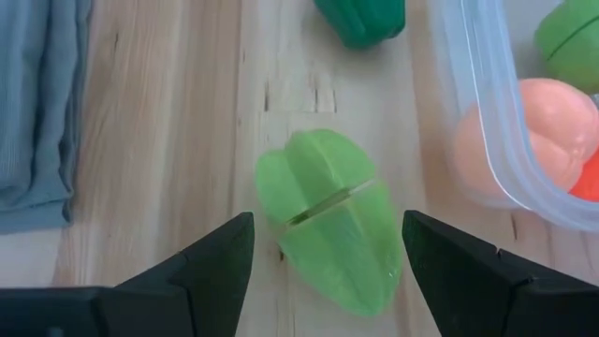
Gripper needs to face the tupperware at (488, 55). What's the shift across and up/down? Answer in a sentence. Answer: Translate 5.1 cm right and 5.6 cm up.
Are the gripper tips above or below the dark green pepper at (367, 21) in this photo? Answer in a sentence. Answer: In the photo, the gripper tips are below the dark green pepper at (367, 21).
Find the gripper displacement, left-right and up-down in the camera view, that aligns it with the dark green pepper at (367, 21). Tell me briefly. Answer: Approximately 2.2 cm right and 7.1 cm up.
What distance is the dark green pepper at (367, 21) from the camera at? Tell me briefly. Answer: 14.8 cm or so.
